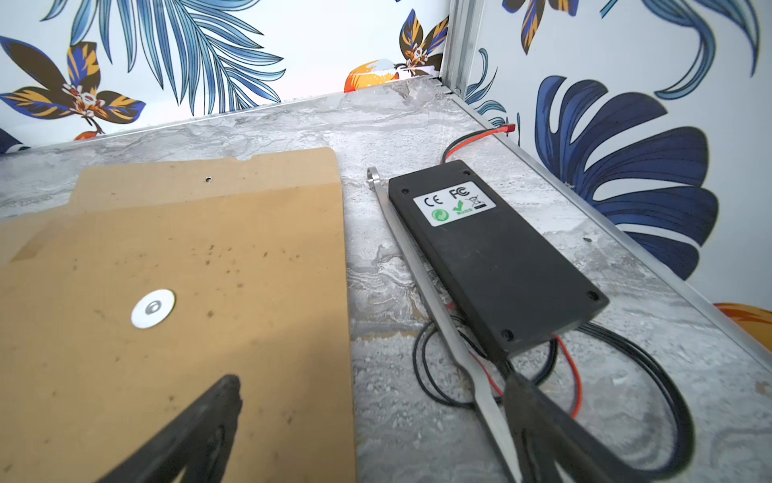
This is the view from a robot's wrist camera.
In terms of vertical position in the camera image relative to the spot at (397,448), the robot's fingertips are further up.
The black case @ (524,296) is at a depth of 155 millimeters.
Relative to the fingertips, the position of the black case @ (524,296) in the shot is higher.
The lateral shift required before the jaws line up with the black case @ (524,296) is 85 millimeters to the right.
